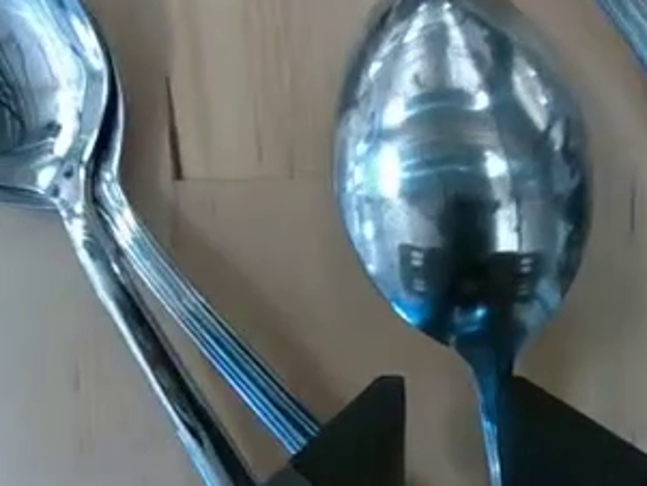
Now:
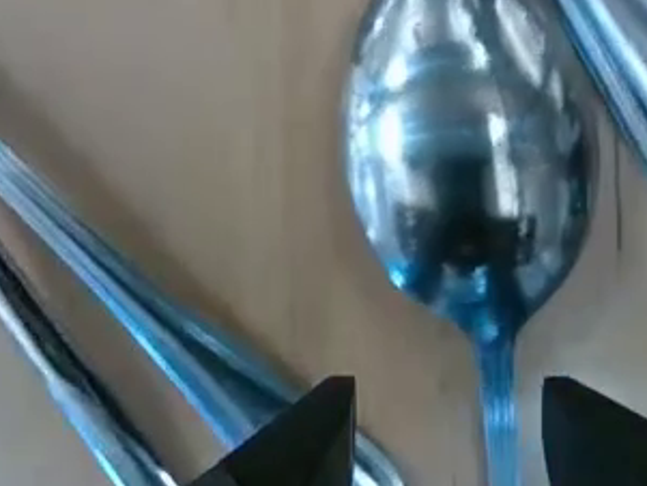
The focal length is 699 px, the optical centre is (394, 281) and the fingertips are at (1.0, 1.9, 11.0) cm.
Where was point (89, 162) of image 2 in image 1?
[289, 327]
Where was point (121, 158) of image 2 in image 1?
[319, 324]
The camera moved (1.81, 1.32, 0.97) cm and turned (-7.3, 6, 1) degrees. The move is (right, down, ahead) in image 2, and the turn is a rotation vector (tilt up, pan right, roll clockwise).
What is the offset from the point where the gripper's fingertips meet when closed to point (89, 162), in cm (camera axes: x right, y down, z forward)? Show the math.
Same point in image 1: (289, 327)
Lens distortion: small
Without the rotation = (289, 327) rotated by (7.3, -6, -1) degrees = (213, 240)
Shift in x = 213 − 89 = 124 px
Pixels from centre = 213 − 394 = -181 px
Depth = (focal length × move right − pixels from centre × move ahead) / shift = (699 × 1.81 − (-181) × 0.97) / 124 = (1265.19 − (-175.57)) / 124 = 1440.76 / 124 = 11.6 cm
Right of the camera = (x − centre x) × depth / focal length = (89 − 394) × 11.6 / 699 = -5.1 cm
Down from the camera = (y − centre y) × depth / focal length = (162 − 281) × 11.6 / 699 = -2.0 cm
Offset = (right, down, depth) − fingertips = (-5.1, -2.0, 11.6) − (1.0, 1.9, 11.0) = (-6.1, -3.9, 0.6) cm
If I closed now, would that point be between the fingertips? no
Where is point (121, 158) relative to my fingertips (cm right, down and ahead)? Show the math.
Same point in image 1: (319, 324)
Lens distortion: small
Without the rotation = (319, 324) rotated by (7.3, -6, -1) degrees = (244, 237)
Shift in x = 244 − 121 = 123 px
Pixels from centre = 244 − 394 = -150 px
Depth = (focal length × move right − pixels from centre × move ahead) / shift = (699 × 1.81 − (-150) × 0.97) / 123 = (1265.19 − (-145.5)) / 123 = 1410.69 / 123 = 11.5 cm
Right of the camera = (x − centre x) × depth / focal length = (121 − 394) × 11.5 / 699 = -4.5 cm
Down from the camera = (y − centre y) × depth / focal length = (158 − 281) × 11.5 / 699 = -2.0 cm
Offset = (right, down, depth) − fingertips = (-4.5, -2.0, 11.5) − (1.0, 1.9, 11.0) = (-5.5, -3.9, 0.5) cm
If I closed now, would that point be between the fingertips? no
